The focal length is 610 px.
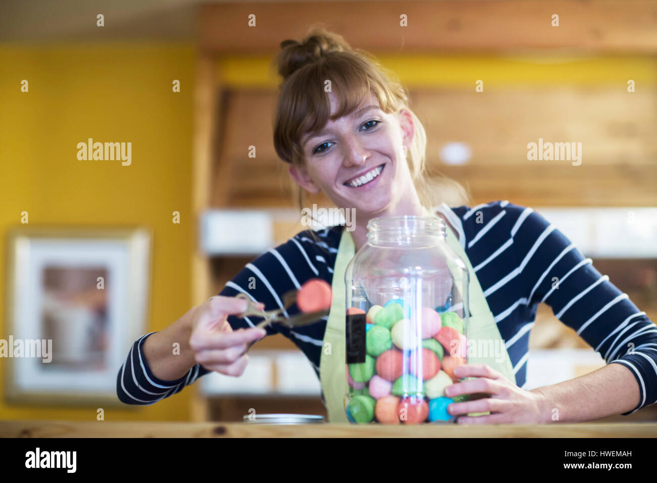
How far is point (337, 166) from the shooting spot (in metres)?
1.05

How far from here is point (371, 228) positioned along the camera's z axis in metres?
0.86

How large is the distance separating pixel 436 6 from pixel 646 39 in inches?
34.8

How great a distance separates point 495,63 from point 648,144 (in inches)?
28.9

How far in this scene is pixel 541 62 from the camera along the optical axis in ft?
9.01

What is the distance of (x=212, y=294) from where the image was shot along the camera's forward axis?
8.85ft

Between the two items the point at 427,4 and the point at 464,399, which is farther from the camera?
the point at 427,4

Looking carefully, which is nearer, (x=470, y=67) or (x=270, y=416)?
(x=270, y=416)

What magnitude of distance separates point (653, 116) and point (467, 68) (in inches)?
31.7

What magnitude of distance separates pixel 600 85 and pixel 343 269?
6.59ft

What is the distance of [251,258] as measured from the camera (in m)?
2.68

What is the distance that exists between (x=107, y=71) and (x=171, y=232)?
900 mm

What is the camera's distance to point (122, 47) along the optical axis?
121 inches

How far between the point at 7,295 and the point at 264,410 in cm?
139

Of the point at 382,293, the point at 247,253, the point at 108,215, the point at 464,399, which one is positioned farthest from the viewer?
the point at 108,215

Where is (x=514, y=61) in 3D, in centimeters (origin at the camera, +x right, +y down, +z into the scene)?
(84, -81, 273)

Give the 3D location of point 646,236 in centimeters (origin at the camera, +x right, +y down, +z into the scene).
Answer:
(126, -2, 242)

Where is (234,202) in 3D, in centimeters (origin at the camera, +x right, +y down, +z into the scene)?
(-42, -17, 271)

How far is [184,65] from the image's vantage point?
3.03 meters

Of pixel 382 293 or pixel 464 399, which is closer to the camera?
pixel 464 399

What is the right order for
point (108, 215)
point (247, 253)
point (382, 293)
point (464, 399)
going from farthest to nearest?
point (108, 215)
point (247, 253)
point (382, 293)
point (464, 399)

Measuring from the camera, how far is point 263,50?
264cm
